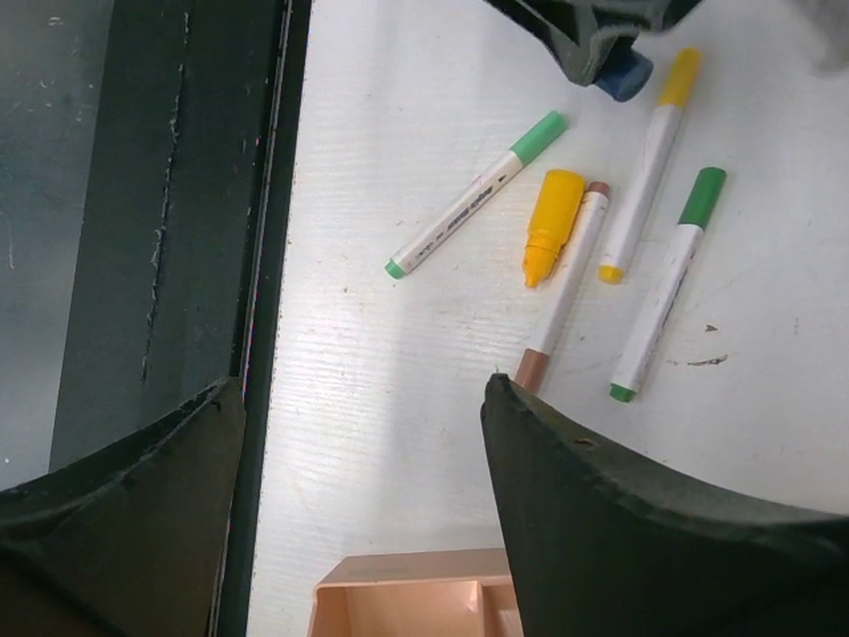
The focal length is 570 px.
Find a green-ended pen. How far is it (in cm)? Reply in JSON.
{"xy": [547, 129], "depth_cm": 30.0}
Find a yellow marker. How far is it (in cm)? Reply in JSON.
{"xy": [563, 186], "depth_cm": 28.7}
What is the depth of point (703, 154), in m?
0.29
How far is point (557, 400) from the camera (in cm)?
29.8
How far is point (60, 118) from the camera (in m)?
0.41
